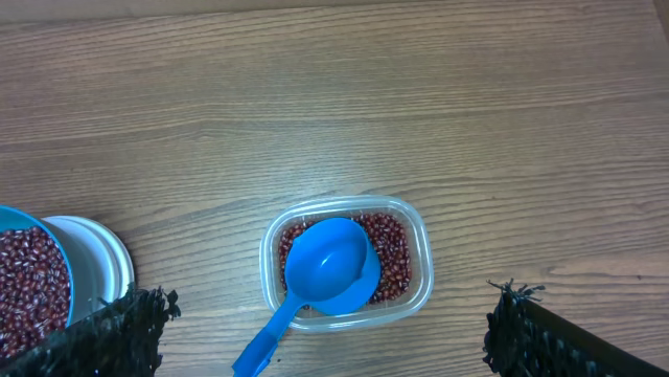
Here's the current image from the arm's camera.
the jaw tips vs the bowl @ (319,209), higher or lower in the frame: lower
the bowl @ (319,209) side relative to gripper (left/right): left
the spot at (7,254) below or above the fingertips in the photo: above
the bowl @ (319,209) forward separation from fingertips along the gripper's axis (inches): 8.5
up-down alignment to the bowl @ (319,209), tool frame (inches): 3.3 down
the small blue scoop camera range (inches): 11.0
